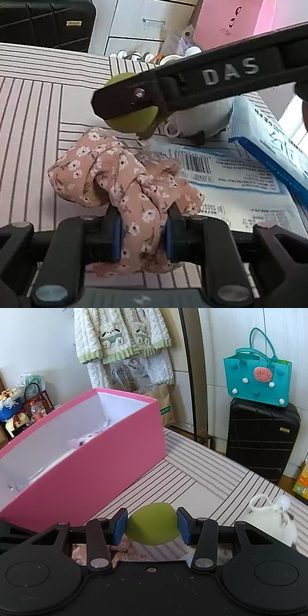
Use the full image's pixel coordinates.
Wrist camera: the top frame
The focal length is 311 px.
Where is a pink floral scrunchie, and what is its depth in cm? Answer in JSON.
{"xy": [122, 179], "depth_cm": 13.4}
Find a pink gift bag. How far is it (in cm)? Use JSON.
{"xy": [234, 13], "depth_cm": 90.2}
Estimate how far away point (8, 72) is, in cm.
29.8
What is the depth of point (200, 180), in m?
0.236
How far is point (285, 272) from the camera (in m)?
0.066
